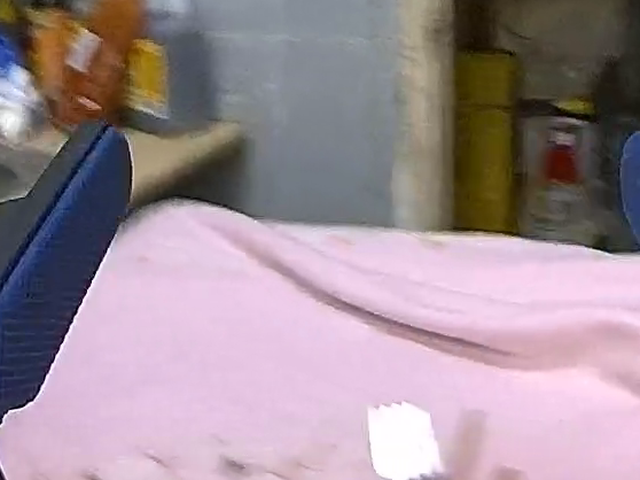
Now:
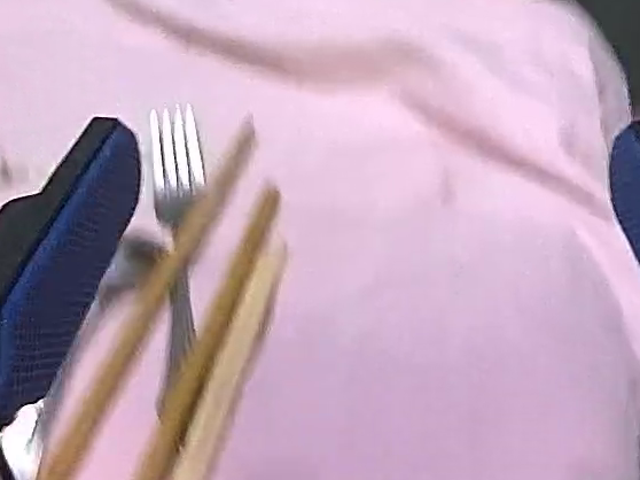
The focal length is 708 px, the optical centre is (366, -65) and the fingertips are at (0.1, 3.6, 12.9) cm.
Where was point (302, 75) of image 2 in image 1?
[507, 355]
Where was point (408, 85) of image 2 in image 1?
[617, 360]
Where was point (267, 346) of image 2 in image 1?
out of view
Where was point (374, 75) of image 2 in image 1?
[580, 352]
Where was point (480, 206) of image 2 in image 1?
out of view
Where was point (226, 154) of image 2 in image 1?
[455, 441]
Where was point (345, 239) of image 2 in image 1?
out of view
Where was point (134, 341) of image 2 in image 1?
out of view
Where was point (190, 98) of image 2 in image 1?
[407, 388]
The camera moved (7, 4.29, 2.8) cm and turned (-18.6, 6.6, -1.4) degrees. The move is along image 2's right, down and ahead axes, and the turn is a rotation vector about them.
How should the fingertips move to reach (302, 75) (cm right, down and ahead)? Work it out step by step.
Same point in image 1: (507, 355)
Lens distortion: too large to triangulate
Depth by eye ≈ 38.7 cm
Right of the camera = (x − centre x) × depth ÷ focal length = (302 − 366) × 38.7 ÷ 708 = -3.5 cm
Down from the camera = (y − centre y) × depth ÷ focal length = (75 − (-65)) × 38.7 ÷ 708 = 7.7 cm
Offset = (right, down, depth) − fingertips = (-3.5, 7.7, 38.7) − (0.1, 3.6, 12.9) = (-3.6, 4.1, 25.8) cm
If I closed now, would that point be between the fingertips? no
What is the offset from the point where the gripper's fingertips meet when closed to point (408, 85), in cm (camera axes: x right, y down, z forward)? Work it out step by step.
Same point in image 1: (617, 360)
Lens distortion: too large to triangulate
Depth by eye ≈ 36.3 cm
Right of the camera = (x − centre x) × depth ÷ focal length = (408 − 366) × 36.3 ÷ 708 = 2.2 cm
Down from the camera = (y − centre y) × depth ÷ focal length = (85 − (-65)) × 36.3 ÷ 708 = 7.7 cm
Offset = (right, down, depth) − fingertips = (2.2, 7.7, 36.3) − (0.1, 3.6, 12.9) = (2.1, 4.1, 23.4) cm
If I closed now, would that point be between the fingertips? no
